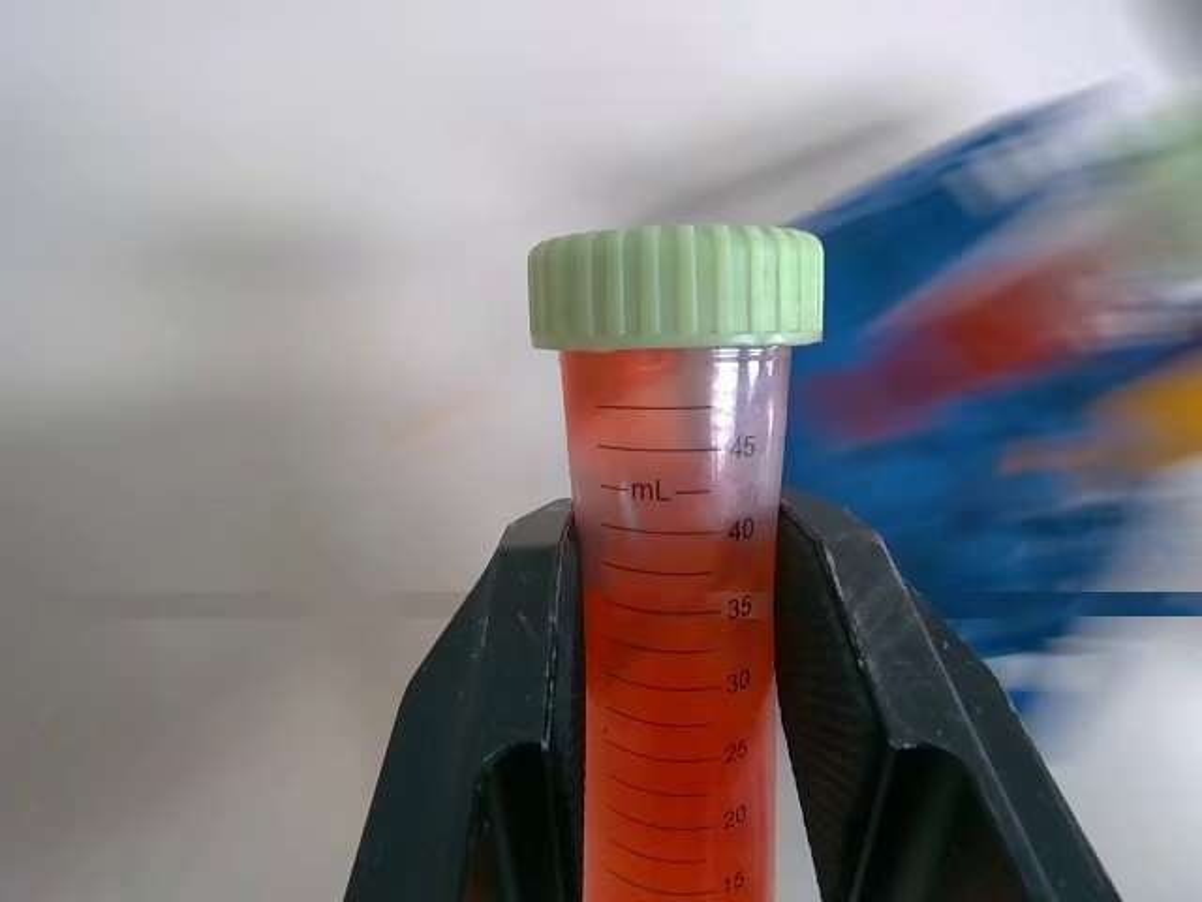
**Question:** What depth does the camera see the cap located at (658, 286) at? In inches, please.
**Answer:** 3.0 in

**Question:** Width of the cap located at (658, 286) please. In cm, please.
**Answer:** 1.2 cm

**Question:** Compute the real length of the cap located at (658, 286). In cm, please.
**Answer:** 3.3 cm

